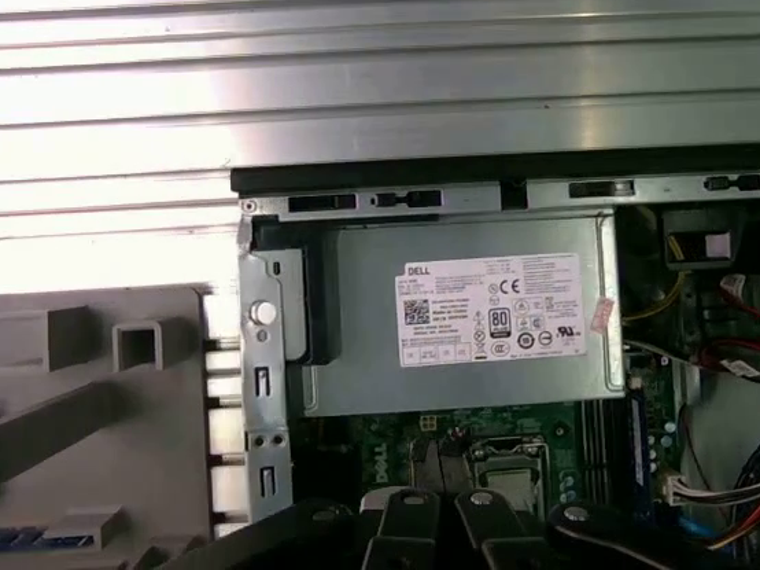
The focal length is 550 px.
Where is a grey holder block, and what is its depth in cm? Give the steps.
Pixel: (161, 344)
Edge pixels: (112, 347), (190, 342)
Apparent size = sqrt((190 - 112)**2 + (347 - 342)**2) = 78 px
Physical size ~ 5.0 cm
Depth = focal length * physical size / apparent size = 550 * 5.0 / 78 = 35.3 cm
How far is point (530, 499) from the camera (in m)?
0.36
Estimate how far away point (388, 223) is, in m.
0.22
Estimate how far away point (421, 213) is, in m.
0.22
